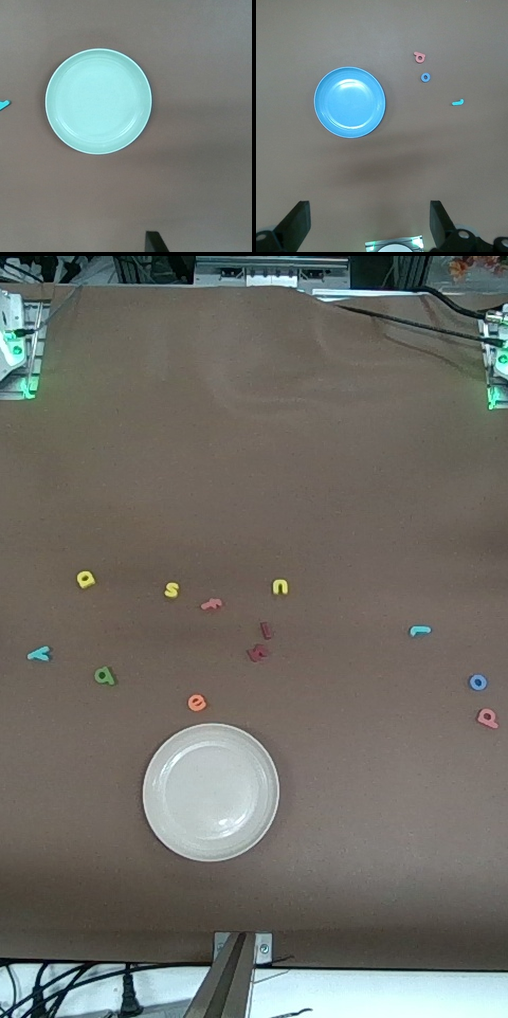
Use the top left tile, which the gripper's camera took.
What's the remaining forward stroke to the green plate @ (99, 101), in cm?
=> ~35.8 cm.
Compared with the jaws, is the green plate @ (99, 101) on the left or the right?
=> Right.
